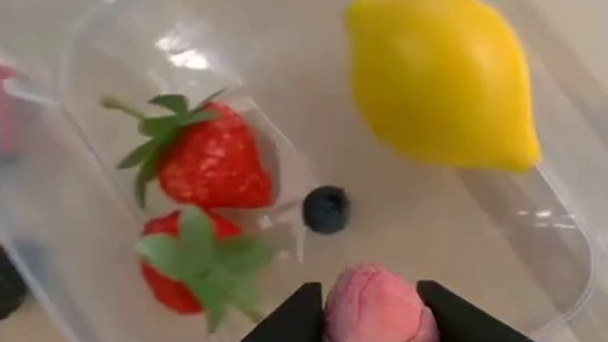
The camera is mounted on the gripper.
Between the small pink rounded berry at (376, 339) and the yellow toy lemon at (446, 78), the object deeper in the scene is the yellow toy lemon.
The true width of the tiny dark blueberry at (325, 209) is 15mm.
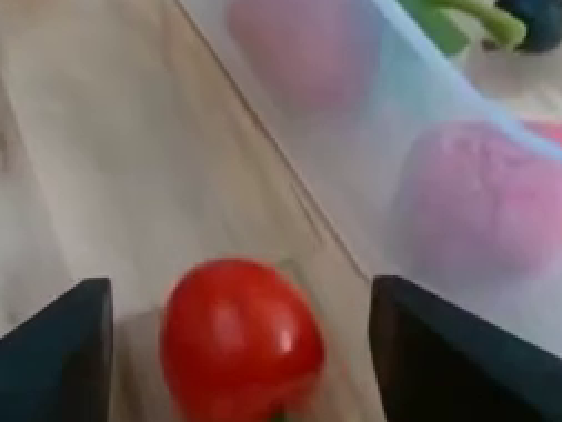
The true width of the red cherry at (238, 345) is 24mm.
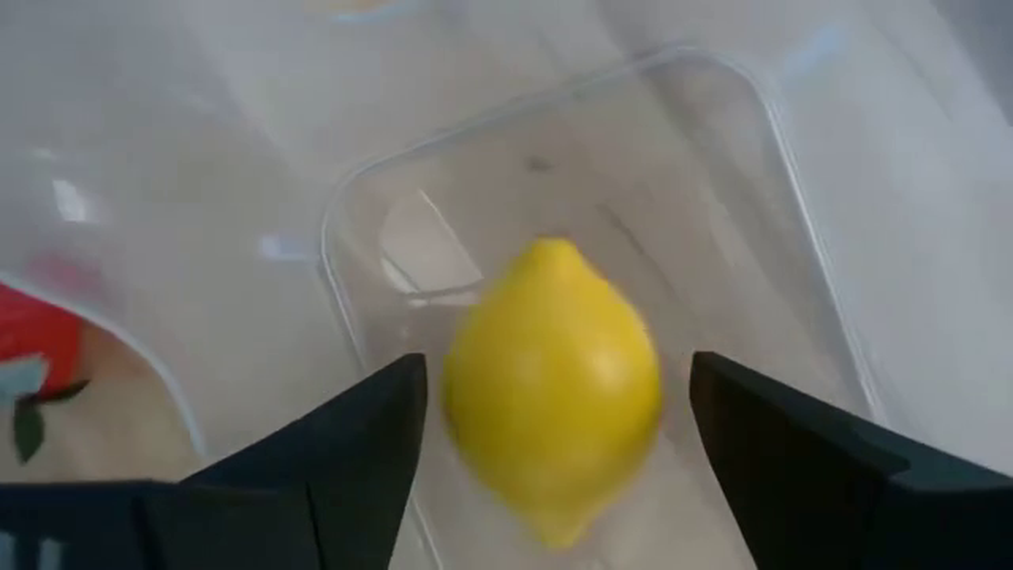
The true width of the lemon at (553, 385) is 49mm.
